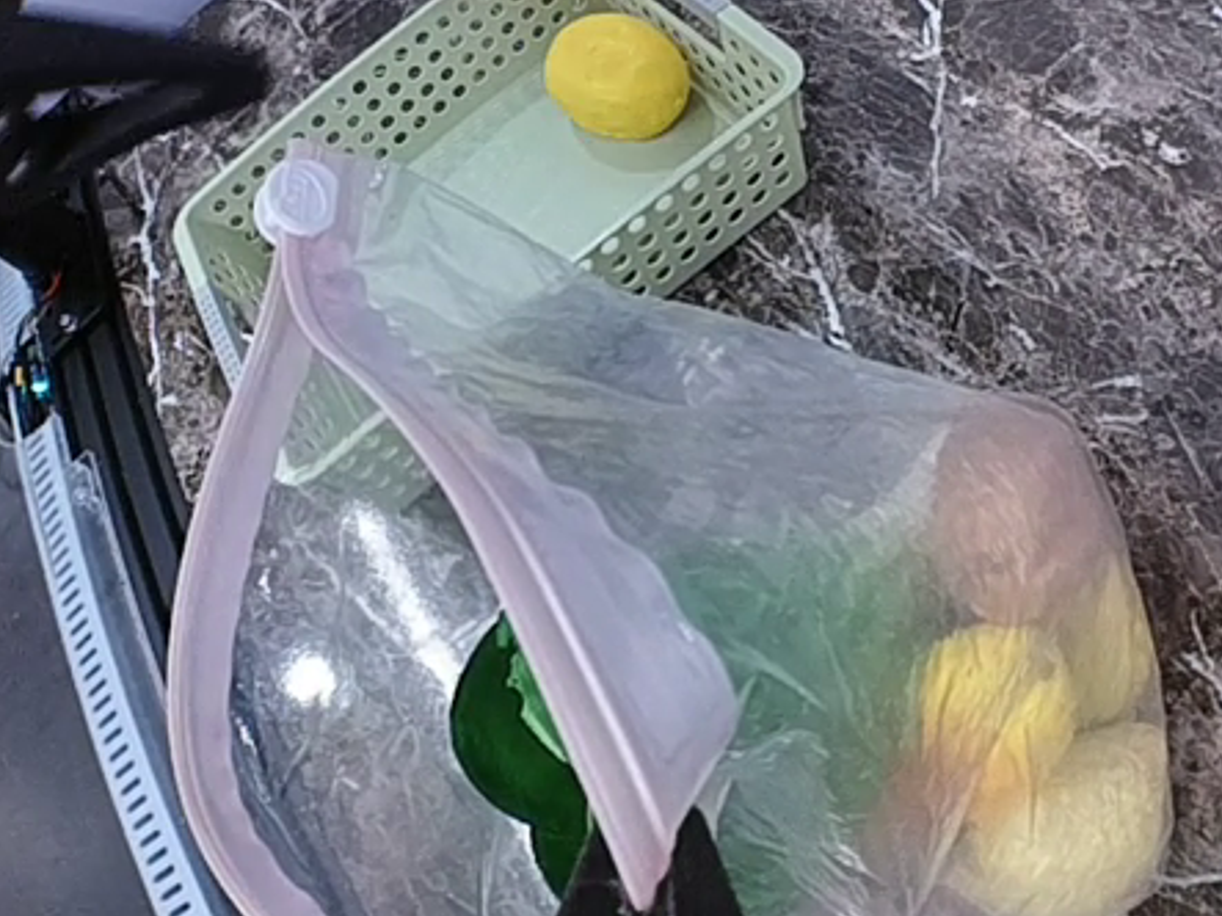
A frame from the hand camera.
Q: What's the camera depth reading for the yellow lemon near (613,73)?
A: About 468 mm.
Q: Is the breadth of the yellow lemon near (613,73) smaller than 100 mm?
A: Yep.
